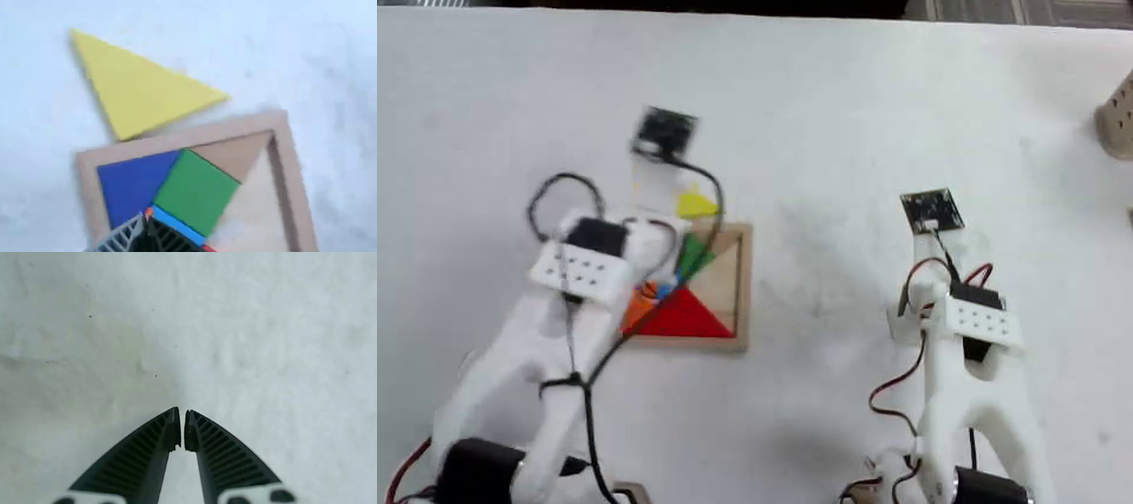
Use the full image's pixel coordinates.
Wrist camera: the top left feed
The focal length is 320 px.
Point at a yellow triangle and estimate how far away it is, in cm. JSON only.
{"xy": [139, 91], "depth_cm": 17.0}
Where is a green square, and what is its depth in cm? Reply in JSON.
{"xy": [195, 187], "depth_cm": 16.8}
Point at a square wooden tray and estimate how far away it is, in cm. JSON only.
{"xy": [297, 211], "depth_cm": 17.1}
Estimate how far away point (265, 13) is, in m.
0.17
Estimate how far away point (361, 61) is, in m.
0.17
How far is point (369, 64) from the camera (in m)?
0.17
